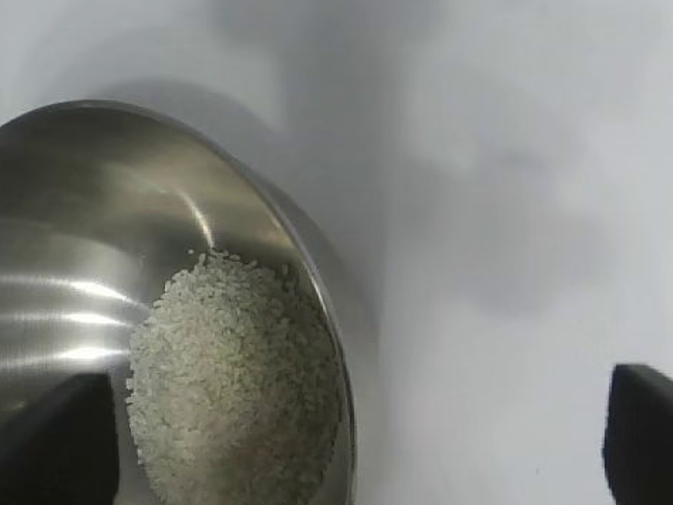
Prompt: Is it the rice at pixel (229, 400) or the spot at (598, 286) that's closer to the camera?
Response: the spot at (598, 286)

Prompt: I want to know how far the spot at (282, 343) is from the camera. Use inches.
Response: 11.7 inches

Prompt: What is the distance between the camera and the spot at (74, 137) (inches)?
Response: 10.3 inches

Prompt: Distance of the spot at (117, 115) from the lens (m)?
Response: 0.244 metres

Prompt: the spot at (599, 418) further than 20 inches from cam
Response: no

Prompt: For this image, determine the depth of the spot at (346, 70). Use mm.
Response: 293 millimetres

